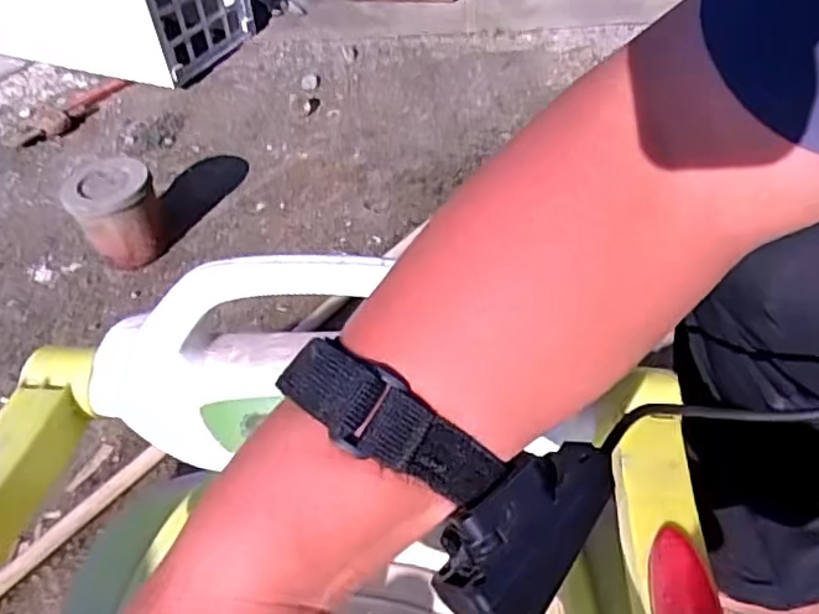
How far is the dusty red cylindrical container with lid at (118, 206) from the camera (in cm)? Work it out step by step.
Edge pixels: (120, 156), (120, 269)
Physical span: about 17.5 cm
Span in pixels = 269 - 156 = 113 px
Focal length: about 710 px
Depth = focal length * physical span / span in pixels = 710 * 17.5 / 113 = 110.0 cm
